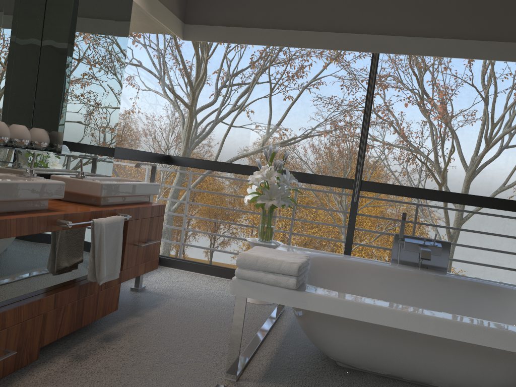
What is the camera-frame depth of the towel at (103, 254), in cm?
245.0
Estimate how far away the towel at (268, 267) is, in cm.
227.1
